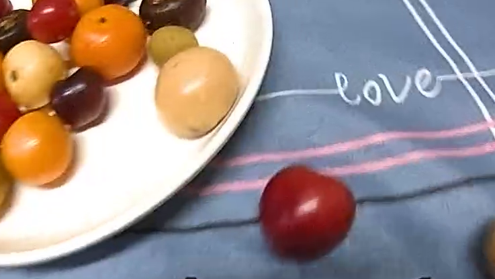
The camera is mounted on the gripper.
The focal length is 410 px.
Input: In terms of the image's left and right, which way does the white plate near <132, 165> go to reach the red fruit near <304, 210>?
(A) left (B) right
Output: B
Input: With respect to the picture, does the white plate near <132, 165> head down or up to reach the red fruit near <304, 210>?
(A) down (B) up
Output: A
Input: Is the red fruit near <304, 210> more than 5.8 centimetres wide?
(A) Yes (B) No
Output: B
